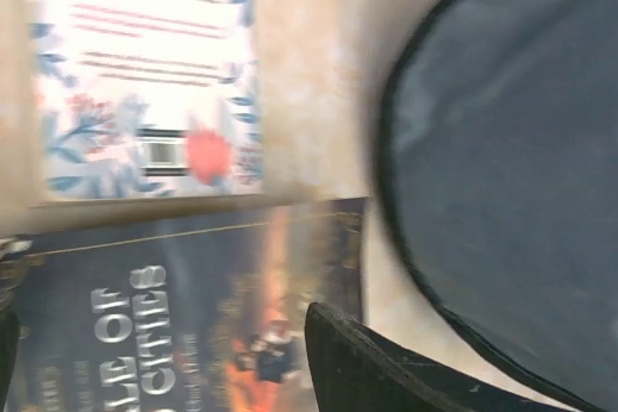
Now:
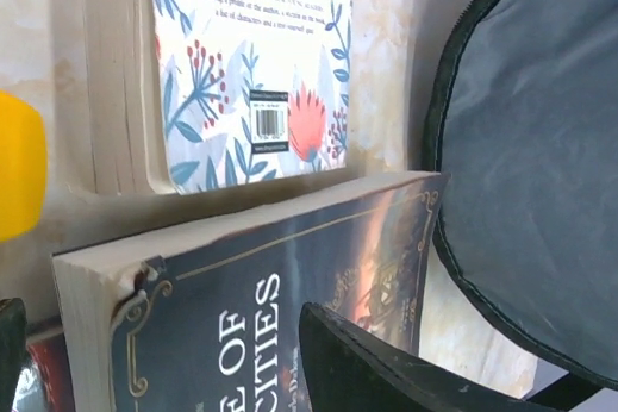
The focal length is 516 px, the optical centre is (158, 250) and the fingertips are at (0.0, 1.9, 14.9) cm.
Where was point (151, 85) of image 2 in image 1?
[37, 124]
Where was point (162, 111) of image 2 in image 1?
[39, 140]
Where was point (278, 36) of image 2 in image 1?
[168, 89]
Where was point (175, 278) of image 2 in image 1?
[43, 253]
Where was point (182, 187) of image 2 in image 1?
[63, 194]
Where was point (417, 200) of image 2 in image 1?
[329, 219]
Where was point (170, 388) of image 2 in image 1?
[49, 341]
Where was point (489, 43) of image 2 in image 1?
[420, 84]
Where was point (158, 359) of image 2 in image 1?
[35, 314]
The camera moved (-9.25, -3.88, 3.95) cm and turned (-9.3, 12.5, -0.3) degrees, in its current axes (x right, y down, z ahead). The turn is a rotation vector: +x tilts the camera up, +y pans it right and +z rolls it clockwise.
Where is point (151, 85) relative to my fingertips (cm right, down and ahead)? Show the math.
In image 1: (37, 124)
Lens distortion: small
Without the rotation = (37, 124) rotated by (9.3, -12.5, 0.3) degrees = (-101, 14)
Shift in x = -101 − 151 = -252 px
Pixels from centre = -101 − 158 = -259 px
Depth = (focal length × move right − pixels from centre × move ahead) ÷ shift = (516 × (-9.25) − (-259) × 3.95) ÷ (-252) = (-4773 − (-1023.05)) ÷ (-252) = -3749.95 ÷ (-252) = 14.9 cm
Right of the camera = (x − centre x) × depth ÷ focal length = (151 − 158) × 14.9 ÷ 516 = -0.2 cm
Down from the camera = (y − centre y) × depth ÷ focal length = (85 − 250) × 14.9 ÷ 516 = -4.8 cm
Offset = (right, down, depth) − fingertips = (-0.2, -4.8, 14.9) − (0.0, 1.9, 14.9) = (-0.2, -6.7, 0.0) cm
Is that point where the fingertips would close? no
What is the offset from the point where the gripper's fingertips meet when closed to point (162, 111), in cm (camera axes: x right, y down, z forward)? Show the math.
In image 1: (39, 140)
Lens distortion: small
Without the rotation = (39, 140) rotated by (9.3, -12.5, 0.3) degrees = (-97, 34)
Shift in x = -97 − 162 = -259 px
Pixels from centre = -97 − 158 = -255 px
Depth = (focal length × move right − pixels from centre × move ahead) ÷ shift = (516 × (-9.25) − (-255) × 3.95) ÷ (-259) = (-4773 − (-1007.25)) ÷ (-259) = -3765.75 ÷ (-259) = 14.5 cm
Right of the camera = (x − centre x) × depth ÷ focal length = (162 − 158) × 14.5 ÷ 516 = 0.1 cm
Down from the camera = (y − centre y) × depth ÷ focal length = (111 − 250) × 14.5 ÷ 516 = -3.9 cm
Offset = (right, down, depth) − fingertips = (0.1, -3.9, 14.5) − (0.0, 1.9, 14.9) = (0.1, -5.8, -0.4) cm
Is that point where the fingertips would close? no
